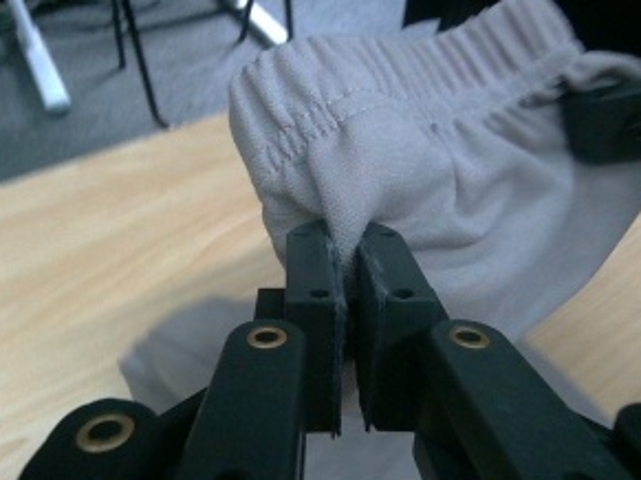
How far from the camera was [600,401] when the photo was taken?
0.883 feet

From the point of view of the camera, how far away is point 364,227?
0.10m

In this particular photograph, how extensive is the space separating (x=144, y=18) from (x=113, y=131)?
63.1 centimetres

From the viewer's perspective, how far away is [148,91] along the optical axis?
1.24 meters

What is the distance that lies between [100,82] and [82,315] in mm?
1484

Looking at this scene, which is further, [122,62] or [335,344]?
[122,62]

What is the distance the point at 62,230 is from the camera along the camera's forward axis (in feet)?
1.03

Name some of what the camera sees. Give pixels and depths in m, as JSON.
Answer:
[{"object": "gathered waistband", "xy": [402, 82], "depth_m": 0.137}]

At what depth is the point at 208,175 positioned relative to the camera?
360 millimetres

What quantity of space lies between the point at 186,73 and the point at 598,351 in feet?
4.97

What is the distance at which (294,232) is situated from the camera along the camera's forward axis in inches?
3.93

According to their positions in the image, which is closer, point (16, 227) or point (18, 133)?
point (16, 227)

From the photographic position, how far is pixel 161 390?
0.25m

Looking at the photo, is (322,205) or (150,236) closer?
(322,205)

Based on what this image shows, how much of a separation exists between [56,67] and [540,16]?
5.859 feet

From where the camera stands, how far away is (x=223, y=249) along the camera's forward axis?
0.31 m

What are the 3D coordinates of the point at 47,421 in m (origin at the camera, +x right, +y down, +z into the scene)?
(-0.141, 0.094, 0.235)

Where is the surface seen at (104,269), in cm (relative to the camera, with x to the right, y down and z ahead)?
(-13.8, 1.9, 29.7)
